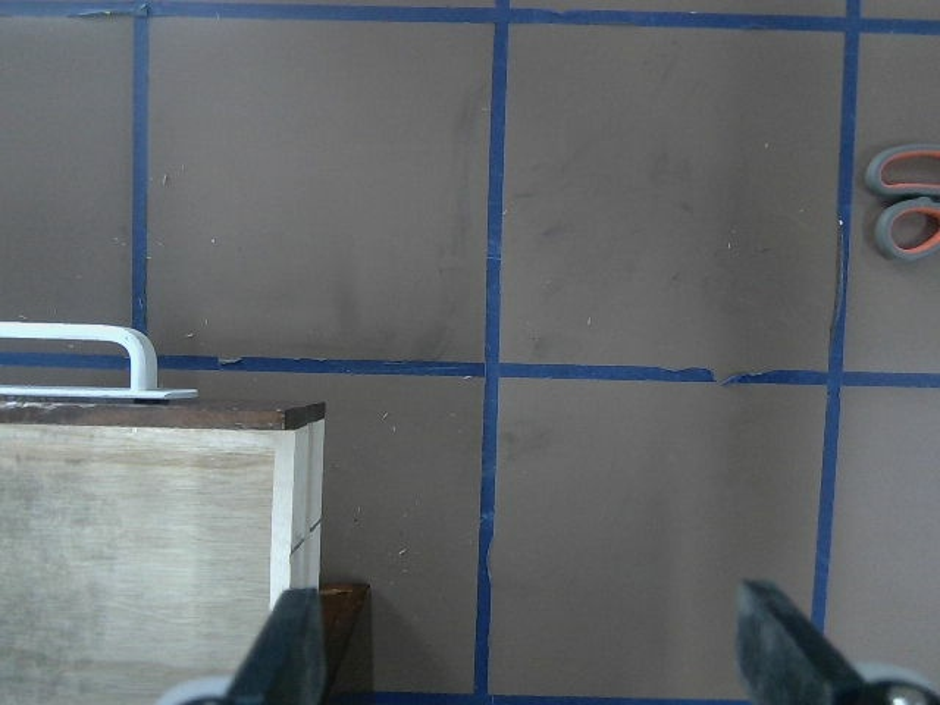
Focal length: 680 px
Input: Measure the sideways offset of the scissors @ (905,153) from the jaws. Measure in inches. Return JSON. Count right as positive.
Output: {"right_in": 10.8}
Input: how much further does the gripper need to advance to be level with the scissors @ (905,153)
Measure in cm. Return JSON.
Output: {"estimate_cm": 31.5}
